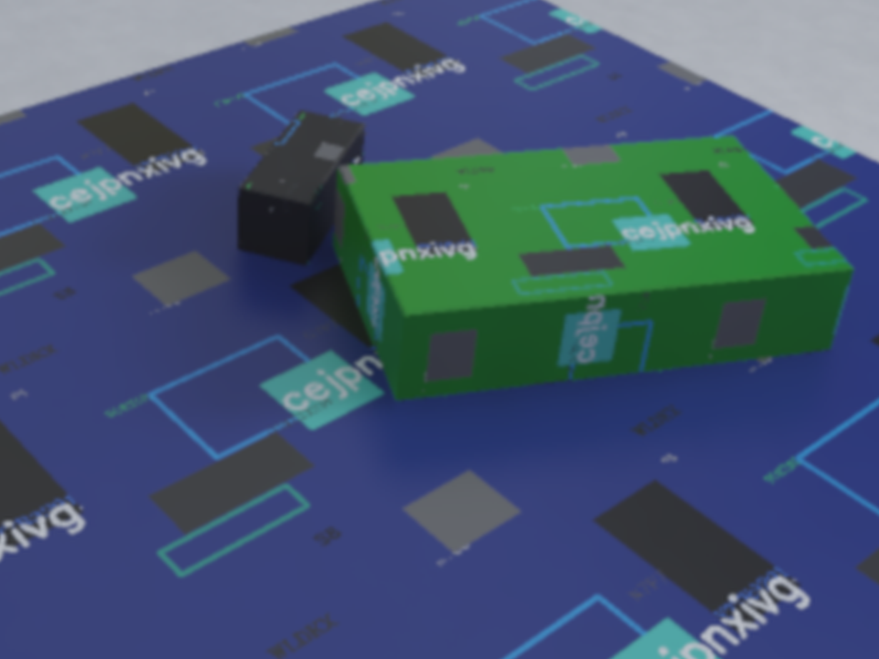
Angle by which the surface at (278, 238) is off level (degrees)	90 degrees
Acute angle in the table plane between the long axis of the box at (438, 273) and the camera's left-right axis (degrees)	16 degrees
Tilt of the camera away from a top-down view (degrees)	53 degrees
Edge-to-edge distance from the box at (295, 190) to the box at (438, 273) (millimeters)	5 millimeters
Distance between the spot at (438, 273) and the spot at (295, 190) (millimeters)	80 millimeters
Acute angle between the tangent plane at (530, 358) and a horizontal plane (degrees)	90 degrees
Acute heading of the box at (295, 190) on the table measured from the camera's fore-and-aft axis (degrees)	12 degrees
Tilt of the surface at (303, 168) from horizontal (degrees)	0 degrees
